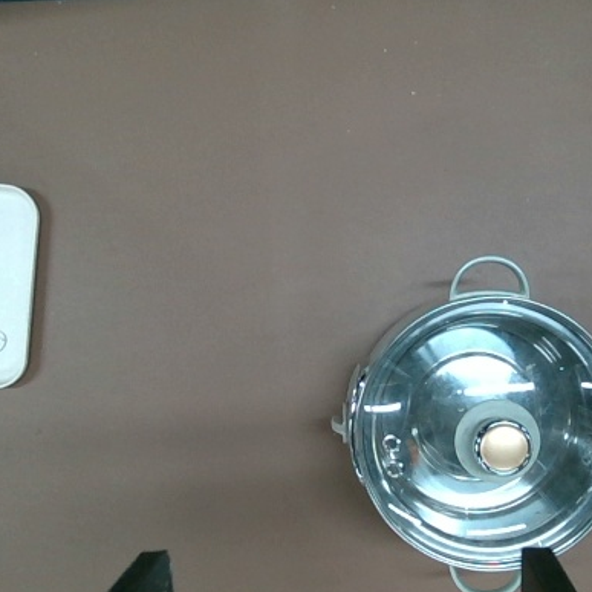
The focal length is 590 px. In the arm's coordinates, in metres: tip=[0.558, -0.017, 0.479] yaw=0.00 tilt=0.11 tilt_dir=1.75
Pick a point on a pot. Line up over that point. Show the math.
Pot: pixel (482, 424)
Going straight down, the gripper lands at: (379, 405)
Gap right in the picture ≈ 0.083 m
Gap up in the picture ≈ -0.010 m
Picture right, in the arm's axes = (cos(yaw), sin(yaw)) = (cos(0.00), sin(0.00)) = (1.000, 0.000)
Picture up, in the arm's axes = (-sin(yaw), cos(yaw)) = (0.000, 1.000)
Move = gap right * picture right + gap up * picture up = 0.083 * (1.000, 0.000) + (-0.010) * (0.000, 1.000) = (0.083, -0.010) m
Target = tip + move = (0.558, -0.017) + (0.083, -0.010) = (0.641, -0.027) m
Distance to move = sqrt(0.083^2 + (-0.010)^2) = 0.084 m
Lined up already (within 0.02 m)? 0.084 >= 0.02, so no
